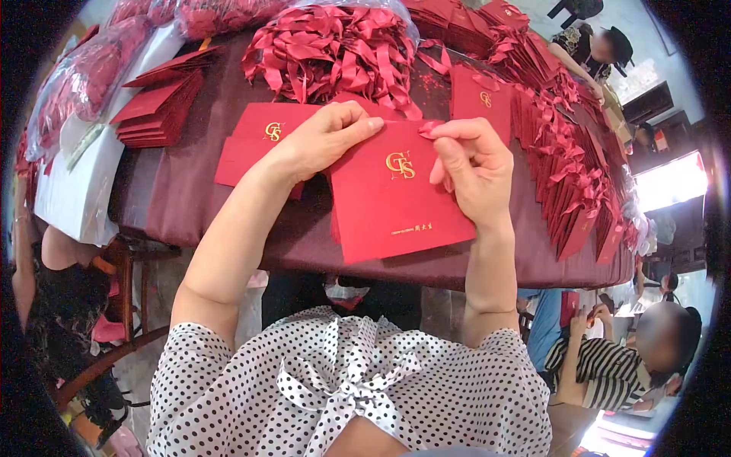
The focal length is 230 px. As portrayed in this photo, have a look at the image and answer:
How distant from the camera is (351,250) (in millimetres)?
220

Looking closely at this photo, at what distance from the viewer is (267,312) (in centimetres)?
50.0

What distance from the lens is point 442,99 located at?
1.240 ft

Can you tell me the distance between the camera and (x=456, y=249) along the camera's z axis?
0.335 meters

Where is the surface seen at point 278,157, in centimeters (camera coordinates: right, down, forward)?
(-7.9, -6.5, 19.7)

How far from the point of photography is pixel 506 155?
0.157 meters

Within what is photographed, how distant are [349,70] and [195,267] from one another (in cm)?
33.8

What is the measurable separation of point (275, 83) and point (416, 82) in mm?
257

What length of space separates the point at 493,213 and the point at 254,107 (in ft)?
1.156

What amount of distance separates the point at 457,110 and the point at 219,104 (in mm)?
407

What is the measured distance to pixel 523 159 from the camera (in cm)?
40.6

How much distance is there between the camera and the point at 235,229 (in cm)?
20.7

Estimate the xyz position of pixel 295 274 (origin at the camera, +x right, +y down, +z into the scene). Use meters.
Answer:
(-0.159, 0.106, 0.510)

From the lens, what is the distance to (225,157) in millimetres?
273

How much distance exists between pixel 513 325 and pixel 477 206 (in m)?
0.226

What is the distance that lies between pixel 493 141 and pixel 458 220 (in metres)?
0.095

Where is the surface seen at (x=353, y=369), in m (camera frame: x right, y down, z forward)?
(-0.010, 0.126, 0.180)

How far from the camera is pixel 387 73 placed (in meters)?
0.309
